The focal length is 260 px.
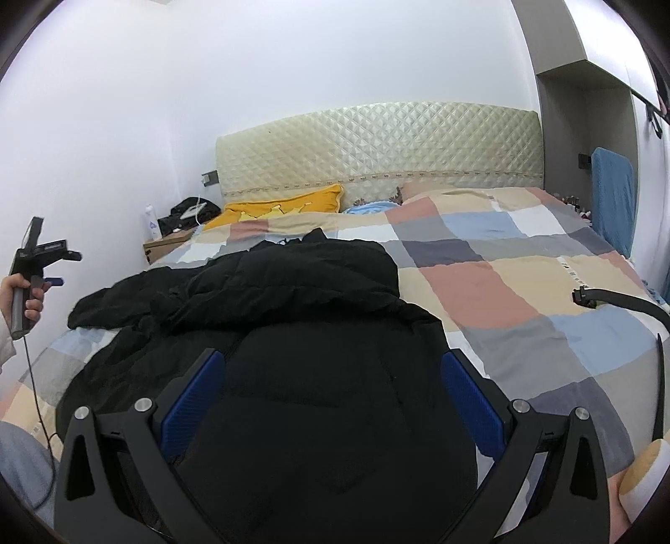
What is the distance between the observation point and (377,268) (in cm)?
43.0

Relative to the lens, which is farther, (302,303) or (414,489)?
(302,303)

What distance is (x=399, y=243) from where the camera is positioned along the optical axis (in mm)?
708

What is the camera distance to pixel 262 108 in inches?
46.33

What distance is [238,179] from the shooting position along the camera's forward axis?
1285mm

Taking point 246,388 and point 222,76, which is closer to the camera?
point 246,388

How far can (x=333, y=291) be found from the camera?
368 millimetres

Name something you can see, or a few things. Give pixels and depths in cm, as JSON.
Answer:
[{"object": "black jacket", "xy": [292, 334], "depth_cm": 34.3}]

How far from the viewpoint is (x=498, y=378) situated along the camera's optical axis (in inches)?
10.19

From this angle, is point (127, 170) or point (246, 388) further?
point (127, 170)

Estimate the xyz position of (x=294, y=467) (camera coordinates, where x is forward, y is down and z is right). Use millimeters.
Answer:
(165, 156, -31)

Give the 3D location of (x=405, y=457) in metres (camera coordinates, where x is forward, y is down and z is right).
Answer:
(0.167, 0.150, 0.060)

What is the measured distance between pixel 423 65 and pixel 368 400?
1.417 meters

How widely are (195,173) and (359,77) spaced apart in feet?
3.882

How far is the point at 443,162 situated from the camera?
3.390 feet

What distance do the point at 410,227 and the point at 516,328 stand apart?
52.4 cm

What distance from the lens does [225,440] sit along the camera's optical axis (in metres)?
0.185

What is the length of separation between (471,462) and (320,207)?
0.989 m
